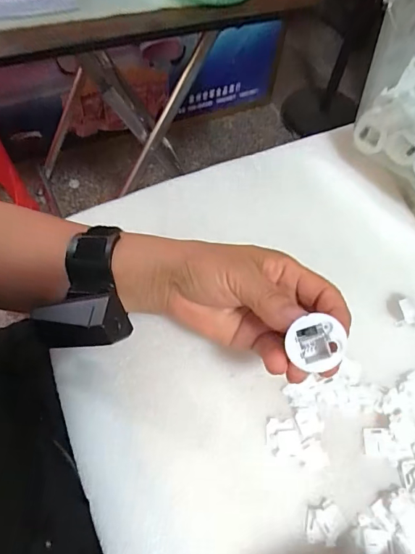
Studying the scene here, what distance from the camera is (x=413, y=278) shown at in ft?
1.245

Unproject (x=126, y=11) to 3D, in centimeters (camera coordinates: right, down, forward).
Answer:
(-13.0, -40.9, 69.6)

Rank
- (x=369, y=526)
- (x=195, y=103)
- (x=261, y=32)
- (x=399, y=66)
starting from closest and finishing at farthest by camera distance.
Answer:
1. (x=369, y=526)
2. (x=399, y=66)
3. (x=261, y=32)
4. (x=195, y=103)

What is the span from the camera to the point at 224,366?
0.319 m

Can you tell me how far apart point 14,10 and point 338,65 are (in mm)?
1464

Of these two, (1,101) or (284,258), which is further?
(1,101)

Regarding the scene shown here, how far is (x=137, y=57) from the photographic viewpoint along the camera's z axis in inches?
53.92

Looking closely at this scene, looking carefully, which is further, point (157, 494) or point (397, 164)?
point (397, 164)

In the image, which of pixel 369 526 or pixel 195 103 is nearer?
pixel 369 526

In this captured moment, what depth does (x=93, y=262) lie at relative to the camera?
0.300 m

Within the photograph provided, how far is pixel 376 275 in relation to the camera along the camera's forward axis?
1.276 ft

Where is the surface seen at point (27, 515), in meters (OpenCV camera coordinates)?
(-0.160, 0.213, 0.335)

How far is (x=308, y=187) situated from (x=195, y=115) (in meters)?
1.318

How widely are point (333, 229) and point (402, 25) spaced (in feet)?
0.706

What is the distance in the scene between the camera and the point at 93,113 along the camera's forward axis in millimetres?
1452

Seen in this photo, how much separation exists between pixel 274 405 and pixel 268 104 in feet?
5.128

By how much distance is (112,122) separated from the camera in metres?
1.484

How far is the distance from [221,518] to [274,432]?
0.070 m

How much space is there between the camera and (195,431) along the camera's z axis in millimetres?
288

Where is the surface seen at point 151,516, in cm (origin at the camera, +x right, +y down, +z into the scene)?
(-3.8, 16.3, 25.7)

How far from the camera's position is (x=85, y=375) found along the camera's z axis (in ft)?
1.031

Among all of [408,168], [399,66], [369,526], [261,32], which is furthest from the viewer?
[261,32]

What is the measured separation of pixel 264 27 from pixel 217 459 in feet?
4.858
